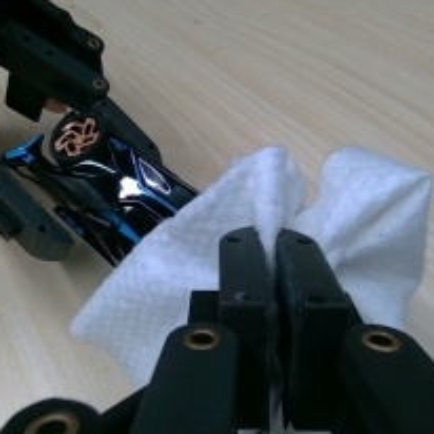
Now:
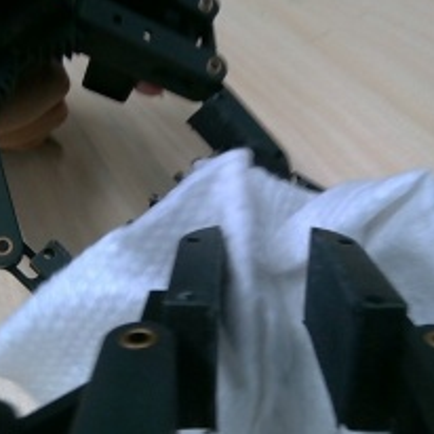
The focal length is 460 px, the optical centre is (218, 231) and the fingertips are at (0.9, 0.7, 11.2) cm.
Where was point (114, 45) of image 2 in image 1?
[25, 56]
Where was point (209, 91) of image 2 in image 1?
[95, 101]
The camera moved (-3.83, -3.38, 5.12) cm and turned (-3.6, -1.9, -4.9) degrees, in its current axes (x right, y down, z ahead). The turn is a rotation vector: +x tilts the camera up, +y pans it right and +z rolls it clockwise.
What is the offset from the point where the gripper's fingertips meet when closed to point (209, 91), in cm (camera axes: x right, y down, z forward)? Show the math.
In image 1: (95, 101)
Lens distortion: small
With the camera's turn undone = (95, 101) rotated by (3.6, 1.9, 4.9) degrees = (122, 61)
Disparity in x = 122 - 209 = -87 px
Pixels from centre = 122 - 218 = -96 px
Depth = (focal length * move right - pixels from centre * move ahead) / disparity = (460 * (-3.83) - (-96) * 5.12) / (-87) = (-1761.8 - (-491.52)) / (-87) = -1270.28 / (-87) = 14.6 cm
Right of the camera = (x - centre x) * depth / focal length = (209 - 218) * 14.6 / 460 = -0.3 cm
Down from the camera = (y - centre y) * depth / focal length = (91 - 231) * 14.6 / 460 = -4.4 cm
From the fingertips = (right, down, depth) - fingertips = (-0.3, -4.4, 14.6) - (0.9, 0.7, 11.2) = (-1.2, -5.1, 3.4) cm
Would closing now pinch that exact spot? no
